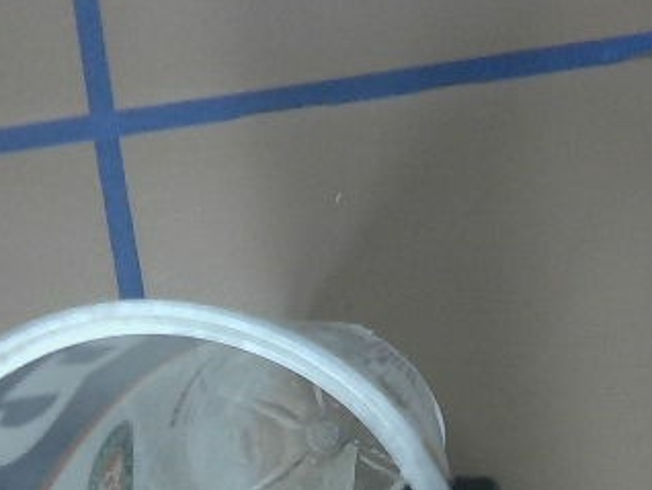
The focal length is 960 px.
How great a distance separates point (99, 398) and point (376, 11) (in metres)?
0.21

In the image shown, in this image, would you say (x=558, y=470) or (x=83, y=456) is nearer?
(x=83, y=456)

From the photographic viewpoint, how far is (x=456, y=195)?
1.214 ft

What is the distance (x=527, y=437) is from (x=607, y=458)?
3.3 cm

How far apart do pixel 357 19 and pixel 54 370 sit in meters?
0.22

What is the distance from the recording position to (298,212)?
0.37 meters

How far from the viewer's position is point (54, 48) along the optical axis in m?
0.38

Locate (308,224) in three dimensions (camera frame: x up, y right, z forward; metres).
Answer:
(0.008, -0.007, 0.374)

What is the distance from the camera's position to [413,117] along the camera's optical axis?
14.58 inches

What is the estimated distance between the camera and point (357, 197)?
14.66 inches

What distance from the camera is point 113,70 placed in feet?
1.24

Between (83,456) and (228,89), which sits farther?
(228,89)

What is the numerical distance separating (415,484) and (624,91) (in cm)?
26.1

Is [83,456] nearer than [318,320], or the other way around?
[83,456]

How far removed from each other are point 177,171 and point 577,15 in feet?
0.54

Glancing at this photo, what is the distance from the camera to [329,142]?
37.3 centimetres

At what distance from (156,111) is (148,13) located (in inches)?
1.46

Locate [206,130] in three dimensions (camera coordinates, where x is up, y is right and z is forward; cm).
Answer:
(4.4, -4.6, 37.5)

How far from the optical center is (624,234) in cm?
36.7

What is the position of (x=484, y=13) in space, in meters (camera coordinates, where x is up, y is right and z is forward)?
(0.088, 0.060, 0.368)

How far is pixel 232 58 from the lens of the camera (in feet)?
1.23
